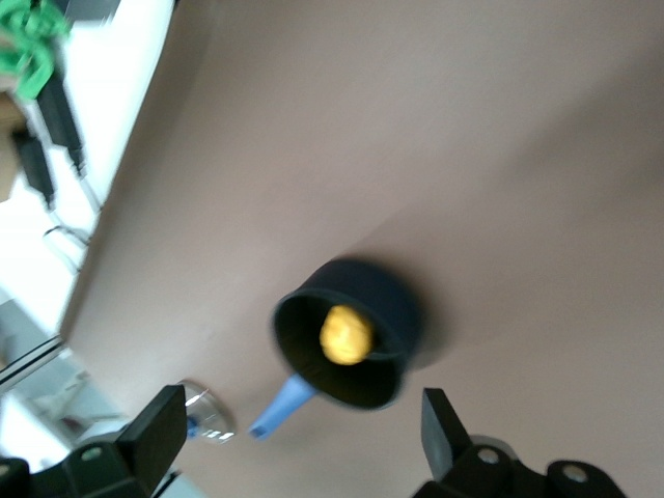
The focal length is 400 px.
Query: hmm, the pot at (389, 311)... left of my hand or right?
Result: Right
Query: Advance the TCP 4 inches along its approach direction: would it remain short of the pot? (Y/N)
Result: Y
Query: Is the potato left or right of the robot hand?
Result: Right
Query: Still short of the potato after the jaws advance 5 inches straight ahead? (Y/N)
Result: Y
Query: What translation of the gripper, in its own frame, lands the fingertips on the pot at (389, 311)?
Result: 2.8 inches to the right, 1.3 inches down, 9.9 inches forward
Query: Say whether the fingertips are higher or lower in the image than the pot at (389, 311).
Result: Lower
